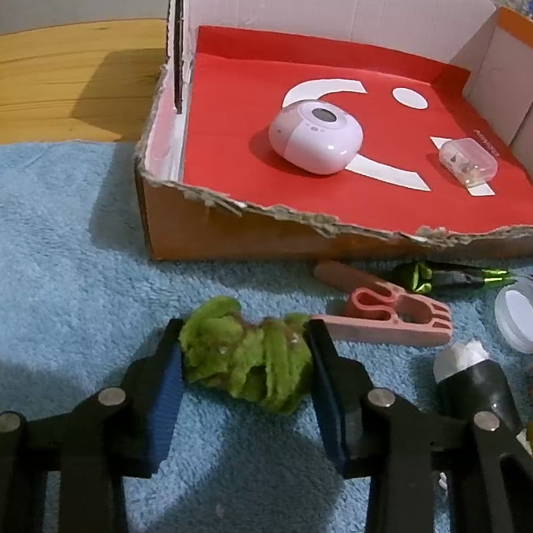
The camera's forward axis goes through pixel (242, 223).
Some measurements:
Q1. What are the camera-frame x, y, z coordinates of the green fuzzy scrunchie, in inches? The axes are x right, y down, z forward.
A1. (0.0, 1.2, 3.7)

